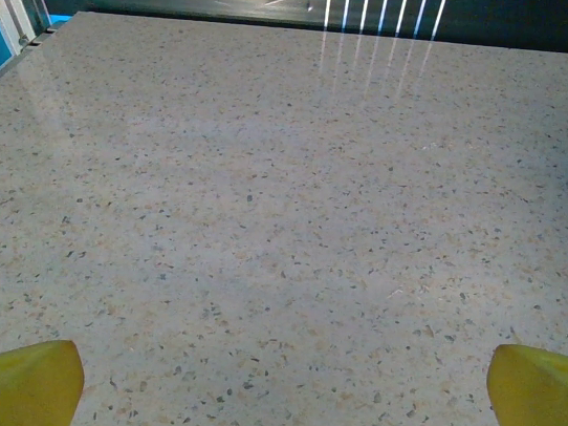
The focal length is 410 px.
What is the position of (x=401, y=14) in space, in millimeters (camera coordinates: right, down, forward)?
(118, -198, 408)

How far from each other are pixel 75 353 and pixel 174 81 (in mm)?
283

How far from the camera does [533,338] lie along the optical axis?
189 mm

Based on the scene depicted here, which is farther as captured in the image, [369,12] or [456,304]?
[369,12]

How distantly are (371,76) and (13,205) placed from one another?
0.937 ft

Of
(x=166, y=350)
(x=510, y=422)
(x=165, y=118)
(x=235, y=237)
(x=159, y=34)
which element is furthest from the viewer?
(x=159, y=34)

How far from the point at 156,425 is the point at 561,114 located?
354mm

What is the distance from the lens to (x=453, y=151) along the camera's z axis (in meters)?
0.284

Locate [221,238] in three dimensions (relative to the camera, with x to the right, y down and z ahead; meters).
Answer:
(-0.034, 0.014, 0.221)

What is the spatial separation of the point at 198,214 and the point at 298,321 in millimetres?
86

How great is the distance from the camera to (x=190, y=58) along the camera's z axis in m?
0.363

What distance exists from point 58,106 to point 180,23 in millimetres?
171

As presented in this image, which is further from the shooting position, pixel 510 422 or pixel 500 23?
pixel 500 23

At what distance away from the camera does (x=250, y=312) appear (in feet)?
0.628

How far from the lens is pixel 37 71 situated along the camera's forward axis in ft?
1.104

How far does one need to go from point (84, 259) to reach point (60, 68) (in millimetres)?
218

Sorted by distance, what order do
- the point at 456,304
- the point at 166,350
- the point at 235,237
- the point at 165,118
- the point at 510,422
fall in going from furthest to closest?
the point at 165,118
the point at 235,237
the point at 456,304
the point at 166,350
the point at 510,422

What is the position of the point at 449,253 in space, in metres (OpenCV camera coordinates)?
(0.089, 0.022, 0.221)

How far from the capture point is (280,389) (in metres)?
0.167

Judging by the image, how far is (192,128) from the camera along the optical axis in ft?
0.949

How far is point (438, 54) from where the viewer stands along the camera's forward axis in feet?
1.276

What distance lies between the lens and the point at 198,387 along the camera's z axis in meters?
0.166

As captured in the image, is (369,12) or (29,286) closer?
(29,286)
